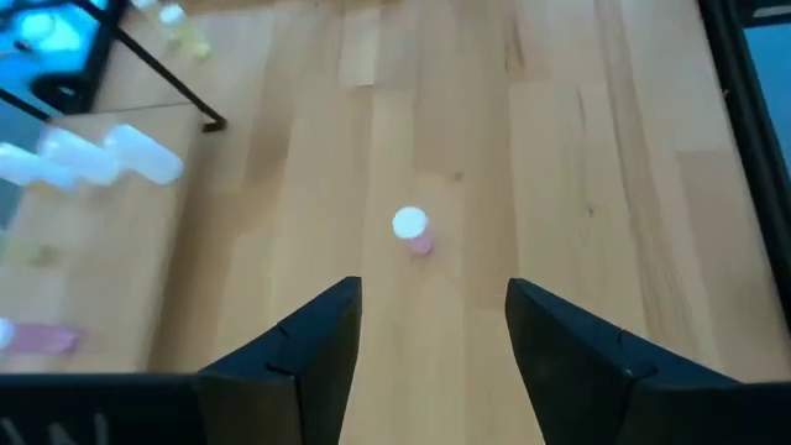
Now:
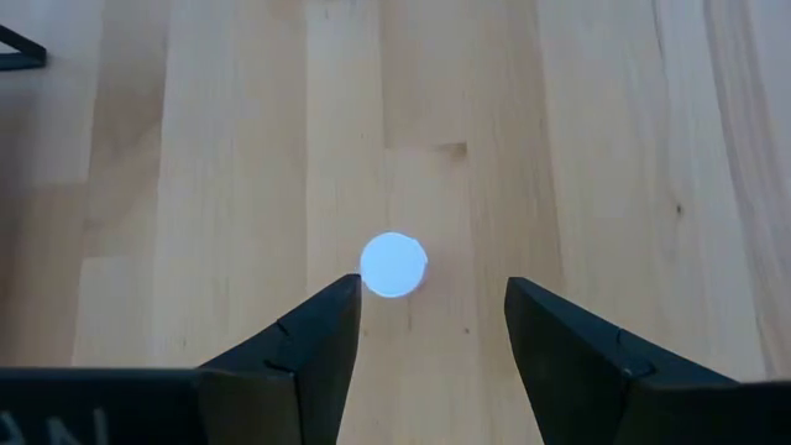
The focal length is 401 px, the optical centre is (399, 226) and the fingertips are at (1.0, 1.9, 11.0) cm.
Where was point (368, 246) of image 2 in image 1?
[397, 214]
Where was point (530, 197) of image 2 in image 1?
[499, 204]
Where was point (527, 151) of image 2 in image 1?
[498, 177]
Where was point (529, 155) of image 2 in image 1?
[500, 179]
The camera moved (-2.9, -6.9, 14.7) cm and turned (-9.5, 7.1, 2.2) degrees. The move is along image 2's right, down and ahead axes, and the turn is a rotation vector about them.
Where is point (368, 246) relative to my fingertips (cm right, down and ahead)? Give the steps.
In image 1: (397, 214)
Lens distortion: small
With the camera's turn undone = (397, 214) rotated by (9.5, -7.1, -2.2) degrees = (345, 147)
Parallax in y = 147 − 246 = -99 px
Pixels from centre = 147 − 226 = -79 px
Depth = (focal length × move down − pixels from centre × move ahead) / parallax = (401 × (-6.9) − (-79) × 14.7) / (-99) = (-2766.9 − (-1161.3)) / (-99) = -1605.6 / (-99) = 16.2 cm
Right of the camera = (x − centre x) × depth / focal length = (368 − 399) × 16.2 / 401 = -1.3 cm
Down from the camera = (y − centre y) × depth / focal length = (246 − 226) × 16.2 / 401 = 0.8 cm
Offset = (right, down, depth) − fingertips = (-1.3, 0.8, 16.2) − (1.0, 1.9, 11.0) = (-2.3, -1.1, 5.2) cm
Between the fingers? no
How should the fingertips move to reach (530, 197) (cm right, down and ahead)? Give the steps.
In image 1: (499, 204)
Lens distortion: small
With the camera's turn undone = (499, 204) rotated by (9.5, -7.1, -2.2) degrees = (447, 134)
Parallax in x = 447 − 530 = -83 px
Pixels from centre = 447 − 399 = 48 px
Depth = (focal length × move right − pixels from centre × move ahead) / parallax = (401 × (-2.9) − 48 × 14.7) / (-83) = (-1162.9 − 705.6) / (-83) = -1868.5 / (-83) = 22.5 cm
Right of the camera = (x − centre x) × depth / focal length = (530 − 399) × 22.5 / 401 = 7.4 cm
Down from the camera = (y − centre y) × depth / focal length = (197 − 226) × 22.5 / 401 = -1.6 cm
Offset = (right, down, depth) − fingertips = (7.4, -1.6, 22.5) − (1.0, 1.9, 11.0) = (6.4, -3.5, 11.5) cm
Between the fingers? no
